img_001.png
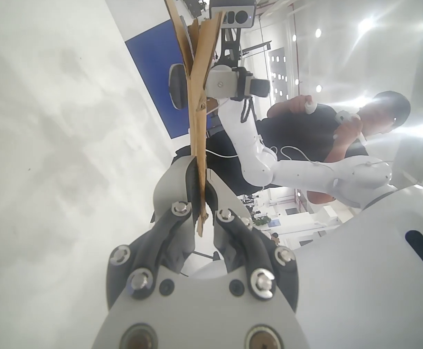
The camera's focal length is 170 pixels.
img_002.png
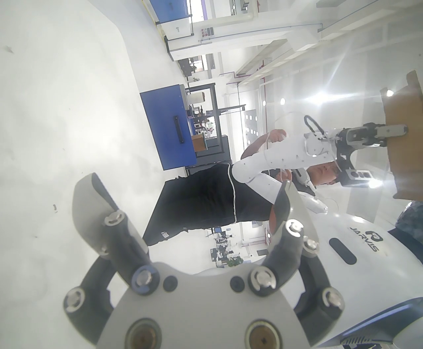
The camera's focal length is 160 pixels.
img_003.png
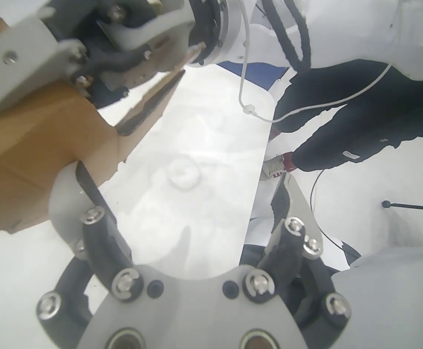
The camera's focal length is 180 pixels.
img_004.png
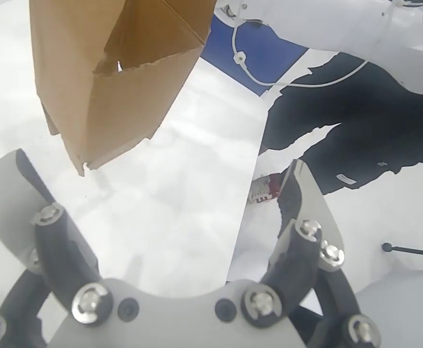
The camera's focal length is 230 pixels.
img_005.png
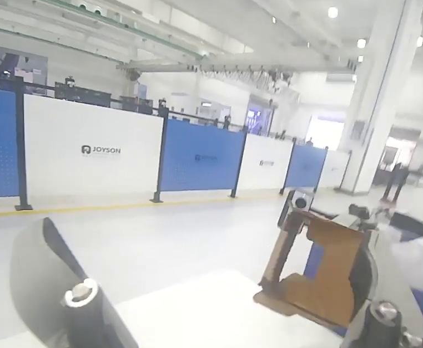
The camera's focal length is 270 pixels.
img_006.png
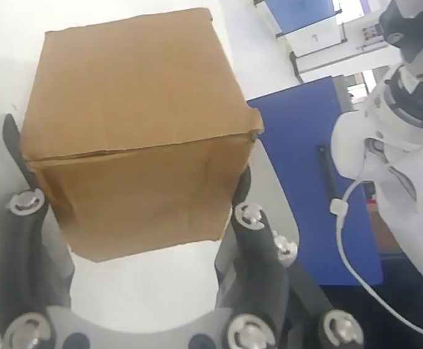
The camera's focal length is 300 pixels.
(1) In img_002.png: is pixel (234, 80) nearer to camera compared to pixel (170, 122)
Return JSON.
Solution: {"estimate": false}
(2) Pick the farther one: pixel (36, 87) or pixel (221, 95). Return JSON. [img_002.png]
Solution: {"estimate": "pixel (221, 95)"}
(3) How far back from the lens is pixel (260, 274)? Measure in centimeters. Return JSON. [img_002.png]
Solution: {"estimate_cm": 6.0}
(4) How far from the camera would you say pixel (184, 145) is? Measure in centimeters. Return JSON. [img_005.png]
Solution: {"estimate_cm": 372.0}
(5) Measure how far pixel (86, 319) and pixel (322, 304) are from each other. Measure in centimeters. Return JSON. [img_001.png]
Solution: {"estimate_cm": 34.9}
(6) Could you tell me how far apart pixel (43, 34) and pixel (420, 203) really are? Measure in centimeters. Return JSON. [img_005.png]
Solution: {"estimate_cm": 821.6}
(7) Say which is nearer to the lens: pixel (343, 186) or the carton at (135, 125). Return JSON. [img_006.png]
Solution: {"estimate": "carton at (135, 125)"}
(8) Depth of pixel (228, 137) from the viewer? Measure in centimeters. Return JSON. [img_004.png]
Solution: {"estimate_cm": 47.2}
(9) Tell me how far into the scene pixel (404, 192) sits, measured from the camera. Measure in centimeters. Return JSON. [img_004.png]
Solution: {"estimate_cm": 218.5}
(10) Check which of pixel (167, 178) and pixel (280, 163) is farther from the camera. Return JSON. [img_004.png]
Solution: {"estimate": "pixel (280, 163)"}
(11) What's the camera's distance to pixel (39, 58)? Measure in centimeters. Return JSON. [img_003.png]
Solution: {"estimate_cm": 5.1}
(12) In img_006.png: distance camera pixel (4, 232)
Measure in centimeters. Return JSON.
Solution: {"estimate_cm": 7.3}
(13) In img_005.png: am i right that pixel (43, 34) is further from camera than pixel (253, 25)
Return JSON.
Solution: {"estimate": false}
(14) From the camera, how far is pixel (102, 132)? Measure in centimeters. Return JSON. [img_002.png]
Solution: {"estimate_cm": 33.5}
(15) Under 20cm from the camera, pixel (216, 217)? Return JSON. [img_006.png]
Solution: {"estimate": true}
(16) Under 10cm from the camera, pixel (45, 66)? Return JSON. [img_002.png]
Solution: {"estimate": false}
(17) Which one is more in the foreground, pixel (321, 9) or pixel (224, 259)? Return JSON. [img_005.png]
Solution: {"estimate": "pixel (224, 259)"}
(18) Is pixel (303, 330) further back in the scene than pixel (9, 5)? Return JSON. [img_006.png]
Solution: {"estimate": false}
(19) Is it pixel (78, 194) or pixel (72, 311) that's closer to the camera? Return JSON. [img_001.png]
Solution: {"estimate": "pixel (72, 311)"}
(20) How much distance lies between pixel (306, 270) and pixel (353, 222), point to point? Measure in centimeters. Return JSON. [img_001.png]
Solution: {"estimate_cm": 14.7}
